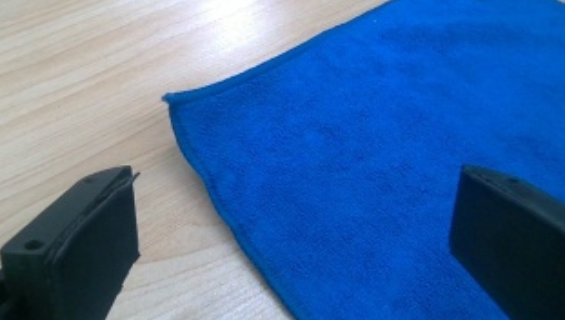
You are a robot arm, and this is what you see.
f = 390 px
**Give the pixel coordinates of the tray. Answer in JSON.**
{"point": null}

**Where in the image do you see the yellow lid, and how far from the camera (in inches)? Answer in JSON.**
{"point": null, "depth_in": null}

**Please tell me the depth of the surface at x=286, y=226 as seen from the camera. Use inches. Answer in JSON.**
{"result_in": 6.9}

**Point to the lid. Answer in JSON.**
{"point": null}

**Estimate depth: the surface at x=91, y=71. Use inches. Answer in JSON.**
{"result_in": 8.5}

